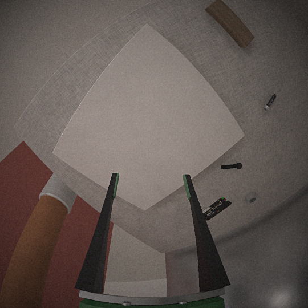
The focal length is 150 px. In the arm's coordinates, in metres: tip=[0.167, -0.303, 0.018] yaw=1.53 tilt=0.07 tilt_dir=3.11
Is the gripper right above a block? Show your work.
Block: at (230, 23)
Where the gripper would land: (150, 147)
Offset right in the image ≈ 0.101 m
Offset up in the image ≈ 0.187 m
Image right, in the arm's axes = (cos(yaw), sin(yaw)) = (cos(1.53), sin(1.53)) = (0.041, 0.999)
Image up, in the arm's axes = (-sin(yaw), cos(yaw)) = (-0.999, 0.041)
Move = offset right × image right + offset up × image up = 0.101 × (0.041, 0.999) + 0.187 × (-0.999, 0.041) = (-0.183, 0.109) m
New position = tip + move = (0.167, -0.303) + (-0.183, 0.109) = (-0.016, -0.194) m
Distance to move = √((-0.183)² + 0.109²) = 0.213 m
Lined up (within 0.02 m)? 0.213 ≥ 0.02, so no
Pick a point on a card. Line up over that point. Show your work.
Card: at (216, 208)
Where the gripper would land: (150, 147)
Offset right in the image ≈ 0.181 m
Offset up in the image ≈ -0.188 m
Image right, in the arm's axes = (cos(yaw), sin(yaw)) = (cos(1.53), sin(1.53)) = (0.041, 0.999)
Image up, in the arm's axes = (-sin(yaw), cos(yaw)) = (-0.999, 0.041)
Move = offset right × image right + offset up × image up = 0.181 × (0.041, 0.999) + (-0.188) × (-0.999, 0.041) = (0.195, 0.173) m
New position = tip + move = (0.167, -0.303) + (0.195, 0.173) = (0.362, -0.130) m
Distance to move = √(0.195² + 0.173²) = 0.261 m
Lined up to begin with (within 0.02 m)? 0.261 ≥ 0.02, so no
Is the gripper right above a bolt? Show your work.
Bolt: at (236, 165)
Where the gripper would land: (150, 147)
Offset right in the image ≈ 0.172 m
Offset up in the image ≈ -0.046 m
Image right, in the arm's axes = (cos(yaw), sin(yaw)) = (cos(1.53), sin(1.53)) = (0.041, 0.999)
Image up, in the arm's axes = (-sin(yaw), cos(yaw)) = (-0.999, 0.041)
Move = offset right × image right + offset up × image up = 0.172 × (0.041, 0.999) + (-0.046) × (-0.999, 0.041) = (0.053, 0.170) m
New position = tip + move = (0.167, -0.303) + (0.053, 0.170) = (0.220, -0.133) m
Distance to move = √(0.053² + 0.170²) = 0.178 m
Lined up (within 0.02 m)? 0.178 ≥ 0.02, so no
